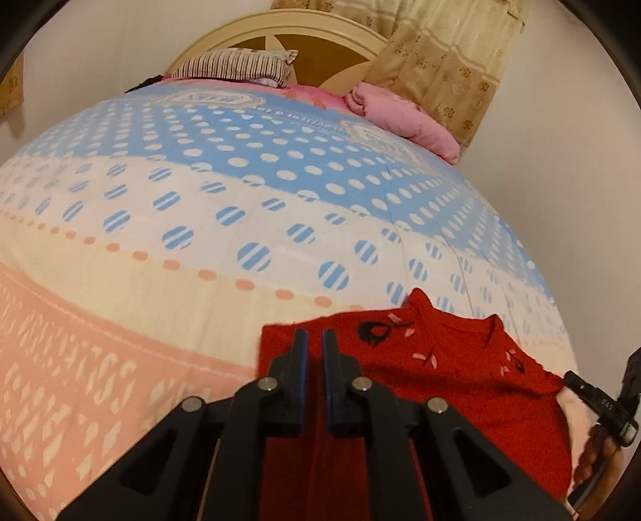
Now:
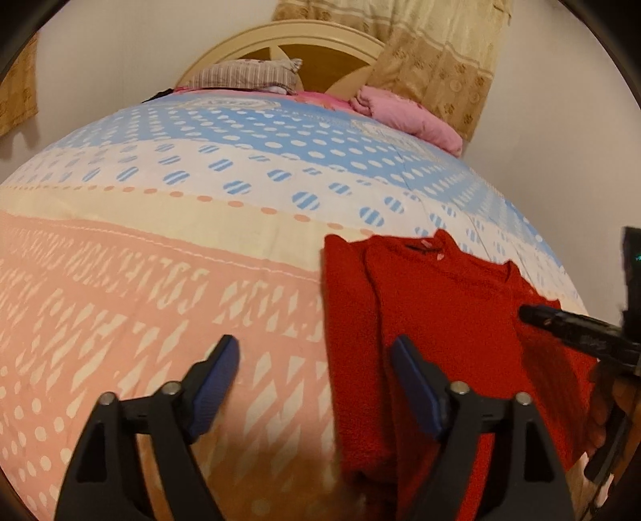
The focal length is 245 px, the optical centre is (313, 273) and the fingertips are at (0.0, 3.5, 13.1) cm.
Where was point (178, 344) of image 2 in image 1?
[116, 443]
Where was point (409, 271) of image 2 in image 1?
[366, 360]
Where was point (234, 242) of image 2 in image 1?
[163, 325]
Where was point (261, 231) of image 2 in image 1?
[194, 309]
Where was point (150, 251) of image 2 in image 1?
[83, 334]
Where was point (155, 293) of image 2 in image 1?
[90, 386]
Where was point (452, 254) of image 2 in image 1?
[425, 327]
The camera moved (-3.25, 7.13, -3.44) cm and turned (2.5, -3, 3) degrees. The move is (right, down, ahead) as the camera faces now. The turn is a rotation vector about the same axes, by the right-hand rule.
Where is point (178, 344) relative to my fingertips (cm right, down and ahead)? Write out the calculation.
Match in image 1: (116, 443)
Lens distortion: too large to triangulate
Depth by eye ~ 11.6 cm
Right of the camera ~ -7.4 cm
Down from the camera ~ 3.8 cm
From the fingertips = (right, down, depth) - fingertips = (-7.4, 3.8, 11.6) - (0.0, 3.5, 13.1) = (-7.4, 0.3, -1.5) cm
Between the fingers? no
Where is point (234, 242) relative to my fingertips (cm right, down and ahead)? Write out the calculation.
Match in image 1: (163, 325)
Lens distortion: too large to triangulate
Depth by eye ~ 18.0 cm
Right of the camera ~ -6.0 cm
Down from the camera ~ -2.4 cm
From the fingertips = (right, down, depth) - fingertips = (-6.0, -2.4, 18.0) - (0.0, 3.5, 13.1) = (-6.0, -5.9, 4.9) cm
Between the fingers? no
